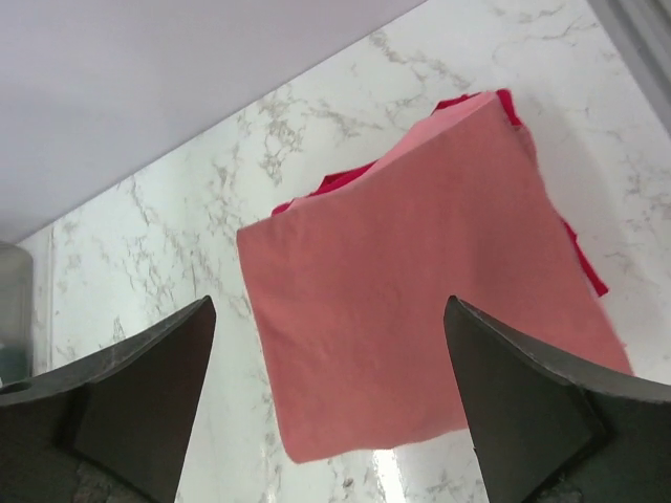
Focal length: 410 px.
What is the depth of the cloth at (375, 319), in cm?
30.7
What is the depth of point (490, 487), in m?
0.109
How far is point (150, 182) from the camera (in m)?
0.620
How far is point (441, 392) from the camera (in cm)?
27.6
